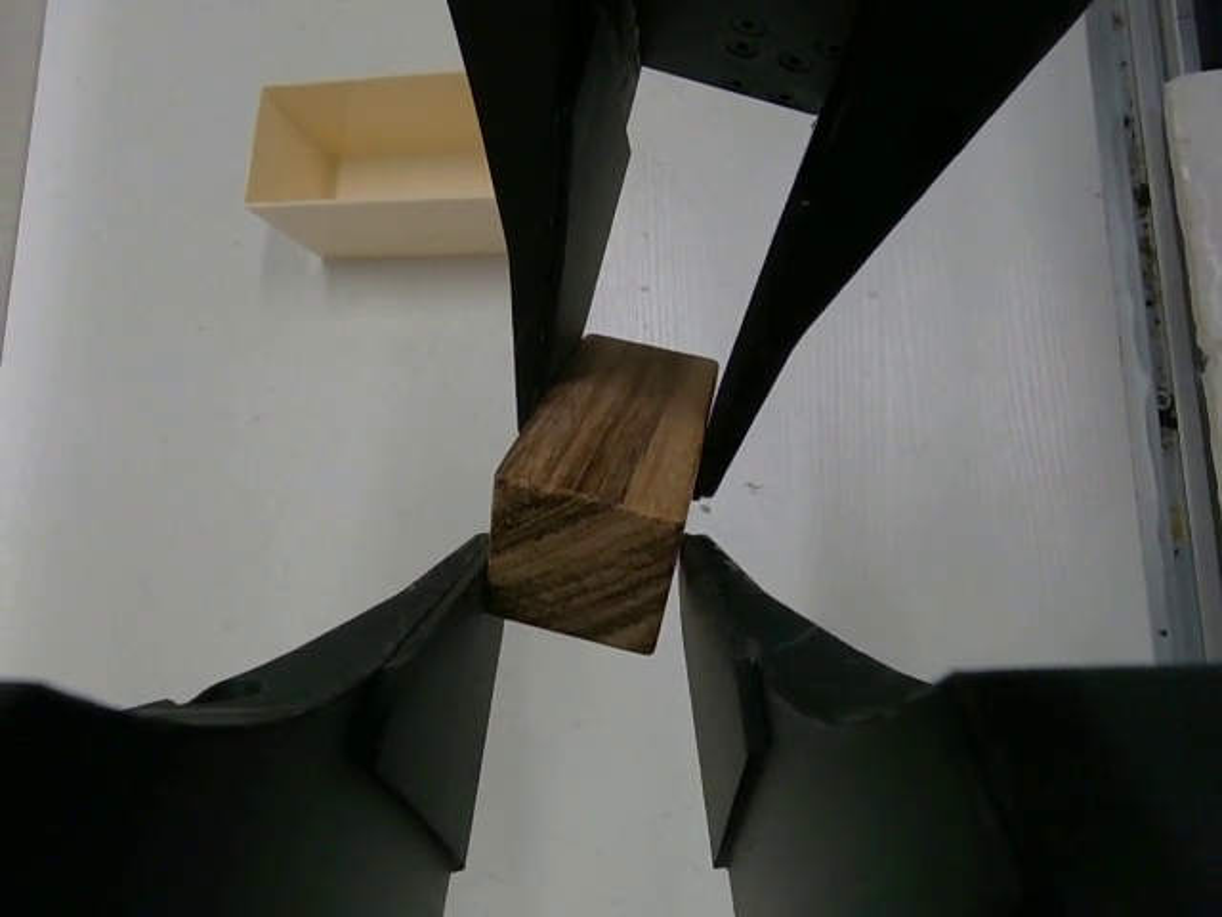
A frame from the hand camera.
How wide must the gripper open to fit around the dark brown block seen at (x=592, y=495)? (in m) 0.030
